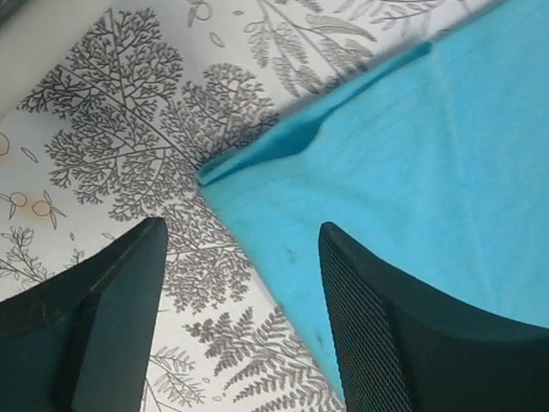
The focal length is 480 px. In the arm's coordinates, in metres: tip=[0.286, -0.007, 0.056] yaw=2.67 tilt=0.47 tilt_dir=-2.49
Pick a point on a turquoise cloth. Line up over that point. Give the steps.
Turquoise cloth: at (476, 161)
Where the gripper would land: (216, 172)
Offset right in the image ≈ 0.119 m
Offset up in the image ≈ -0.006 m, after correcting for the viewing angle (in raw pixels, the point is above the landing spot)
Image right, in the arm's axes = (cos(yaw), sin(yaw)) = (cos(2.67), sin(2.67)) = (-0.891, 0.454)
Image up, in the arm's axes = (-sin(yaw), cos(yaw)) = (-0.454, -0.891)
Move = offset right * image right + offset up * image up = 0.119 * (-0.891, 0.454) + (-0.006) * (-0.454, -0.891) = (-0.103, 0.059) m
New position = tip + move = (0.286, -0.007) + (-0.103, 0.059) = (0.183, 0.052) m
Length of the move = sqrt((-0.103)^2 + 0.059^2) = 0.119 m
Lined up before the move (within 0.02 m)? 0.119 >= 0.02, so no
